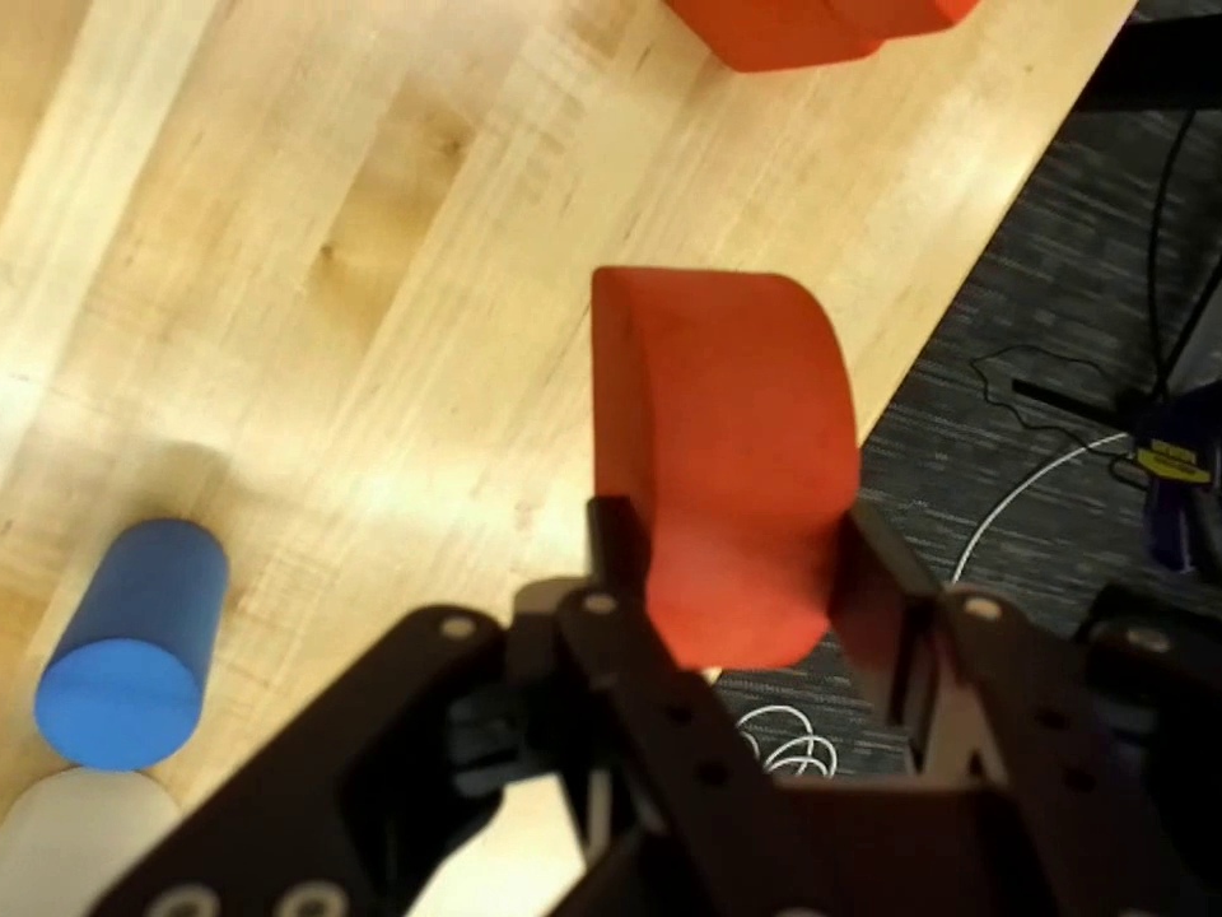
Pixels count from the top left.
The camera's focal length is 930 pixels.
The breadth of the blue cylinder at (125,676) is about 1.6 in.
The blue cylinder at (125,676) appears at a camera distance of 9.3 in.
